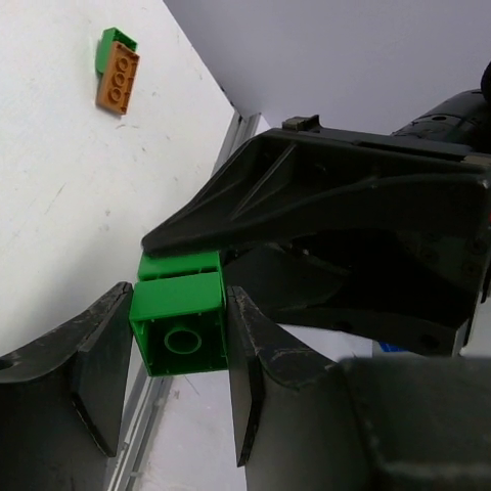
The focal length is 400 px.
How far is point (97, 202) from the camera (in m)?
0.381
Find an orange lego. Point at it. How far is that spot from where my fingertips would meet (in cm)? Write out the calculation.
Where the fingertips would meet: pixel (179, 294), depth: about 14.9 cm
Orange lego: pixel (116, 86), depth: about 40.9 cm
Forward = object depth - fingertip depth = 40.9 - 14.9 = 26.0 cm
Right of the fingertips: about -7.4 cm
Down from the fingertips: about -18.3 cm
Straight-line distance = sqrt(forward^2 + right^2 + down^2) = sqrt(26.0^2 + (-7.4)^2 + (-18.3)^2) = 32.6 cm
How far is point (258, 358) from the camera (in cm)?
8.0
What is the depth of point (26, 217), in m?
0.320
